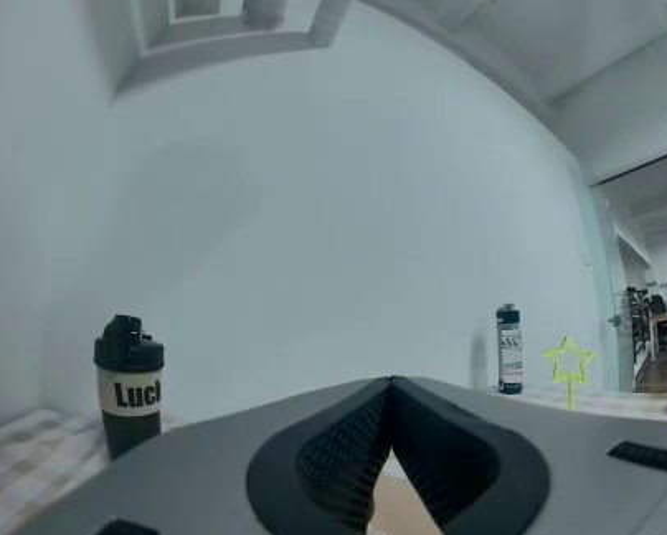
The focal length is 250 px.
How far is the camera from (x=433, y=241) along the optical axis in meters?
0.694

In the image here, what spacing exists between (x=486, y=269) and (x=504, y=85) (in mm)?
2019

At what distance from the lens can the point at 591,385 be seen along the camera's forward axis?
3.034ft

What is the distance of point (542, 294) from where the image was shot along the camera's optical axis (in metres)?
0.849

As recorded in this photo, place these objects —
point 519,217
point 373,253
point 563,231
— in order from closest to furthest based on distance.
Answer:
point 373,253, point 519,217, point 563,231

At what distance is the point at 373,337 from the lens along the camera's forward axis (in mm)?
581

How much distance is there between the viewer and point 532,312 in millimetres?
805

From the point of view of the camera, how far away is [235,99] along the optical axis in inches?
22.84

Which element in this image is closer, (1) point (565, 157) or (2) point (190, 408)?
(2) point (190, 408)

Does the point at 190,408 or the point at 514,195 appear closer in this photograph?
the point at 190,408

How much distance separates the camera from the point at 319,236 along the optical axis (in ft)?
1.926

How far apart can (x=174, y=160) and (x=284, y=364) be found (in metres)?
0.500

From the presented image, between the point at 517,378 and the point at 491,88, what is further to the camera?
the point at 491,88

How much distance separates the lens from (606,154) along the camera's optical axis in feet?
4.545

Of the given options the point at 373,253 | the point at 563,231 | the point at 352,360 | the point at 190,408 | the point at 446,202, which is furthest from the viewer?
the point at 563,231

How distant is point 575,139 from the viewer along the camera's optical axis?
5.485 ft

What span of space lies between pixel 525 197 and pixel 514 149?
0.302 meters

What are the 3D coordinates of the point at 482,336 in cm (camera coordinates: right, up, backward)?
(46.7, -23.1, -69.2)

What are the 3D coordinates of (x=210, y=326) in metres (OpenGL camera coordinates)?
(-0.243, -0.114, -0.485)

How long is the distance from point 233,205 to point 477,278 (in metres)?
0.738

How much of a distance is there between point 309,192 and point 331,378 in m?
0.432

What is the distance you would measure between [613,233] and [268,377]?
275.5cm

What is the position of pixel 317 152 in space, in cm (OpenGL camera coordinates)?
(-5.0, 30.0, -62.8)
